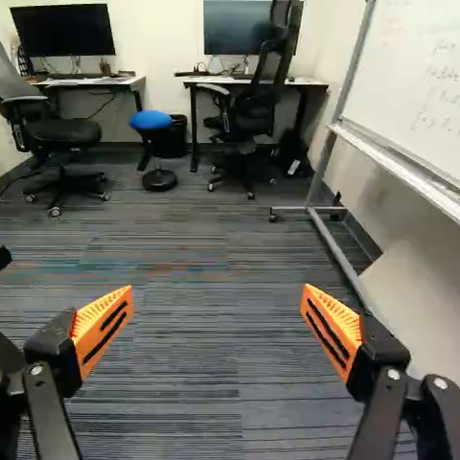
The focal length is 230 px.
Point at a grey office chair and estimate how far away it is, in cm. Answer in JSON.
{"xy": [4, 72], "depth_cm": 143.0}
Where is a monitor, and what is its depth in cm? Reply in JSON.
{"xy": [63, 31], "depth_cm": 187.2}
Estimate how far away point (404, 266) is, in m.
1.00
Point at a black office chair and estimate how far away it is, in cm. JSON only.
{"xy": [264, 96], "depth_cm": 156.3}
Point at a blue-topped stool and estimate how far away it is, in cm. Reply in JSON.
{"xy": [151, 120], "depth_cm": 169.9}
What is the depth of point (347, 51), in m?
1.67
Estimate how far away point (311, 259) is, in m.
1.42
